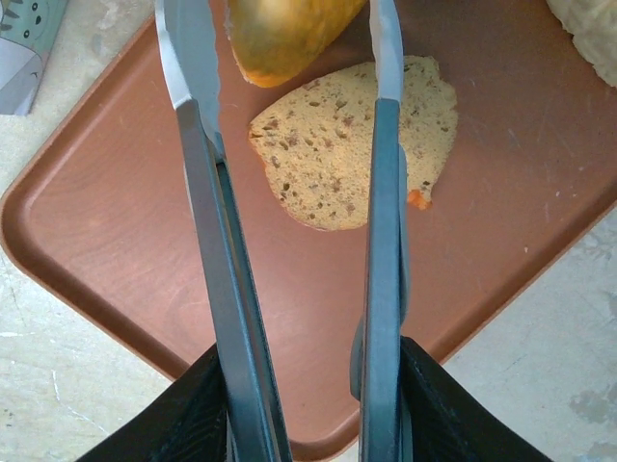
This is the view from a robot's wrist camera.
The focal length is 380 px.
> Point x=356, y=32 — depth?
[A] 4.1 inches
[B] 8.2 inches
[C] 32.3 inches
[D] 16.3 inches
B
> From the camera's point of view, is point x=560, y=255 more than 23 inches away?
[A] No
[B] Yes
A
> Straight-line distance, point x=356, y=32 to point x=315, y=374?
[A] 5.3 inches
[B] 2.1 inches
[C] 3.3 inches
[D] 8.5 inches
D
